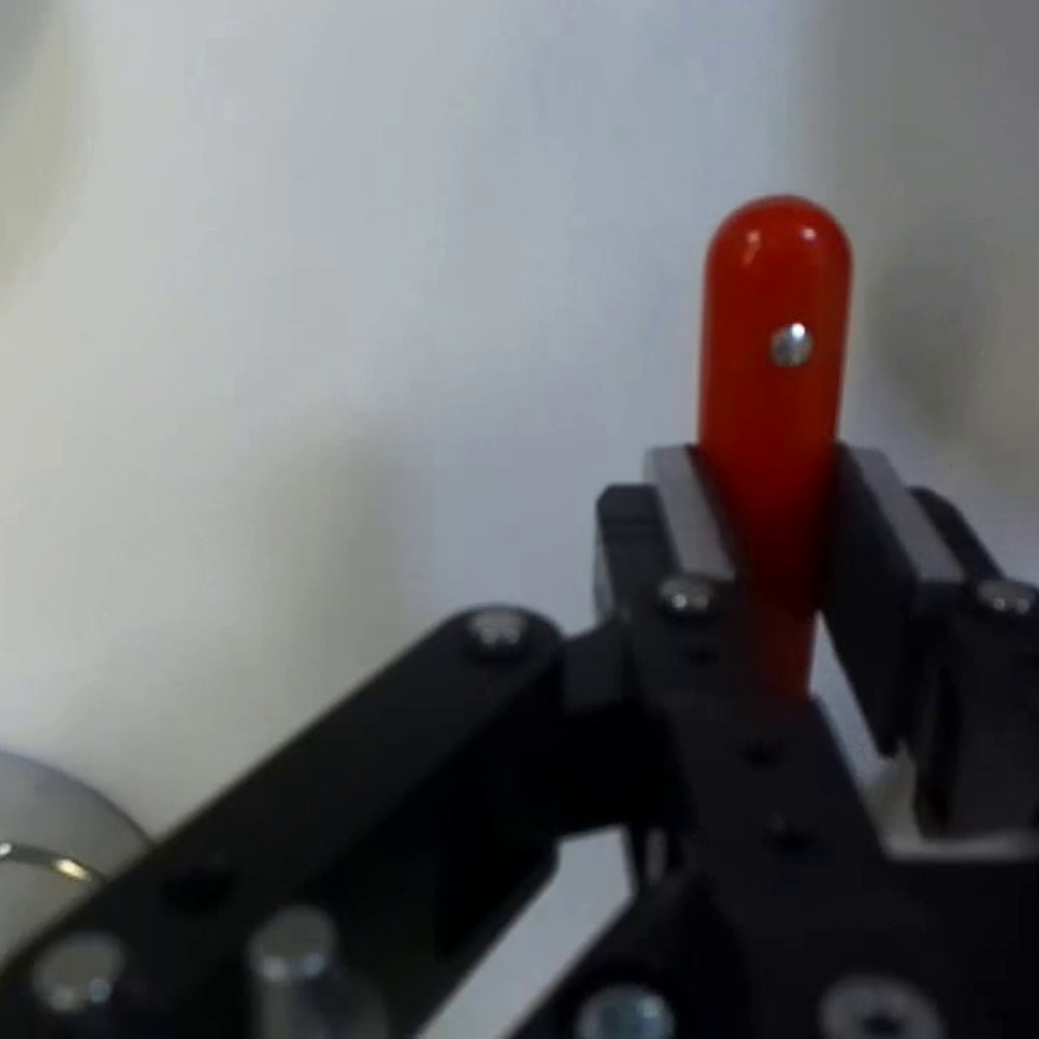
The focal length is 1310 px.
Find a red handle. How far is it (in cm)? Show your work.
Location: (777, 306)
Opposite edges: (698, 433), (833, 444)
Size in pixels = sqrt((833 - 698)^2 + (444 - 433)^2) = 135 px
True size: about 1.7 cm
Distance = focal length * true size / size in pixels = 1310 * 1.7 / 135 = 16.5 cm
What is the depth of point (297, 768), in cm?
10.3
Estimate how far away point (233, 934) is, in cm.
8.6
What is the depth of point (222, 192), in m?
0.208
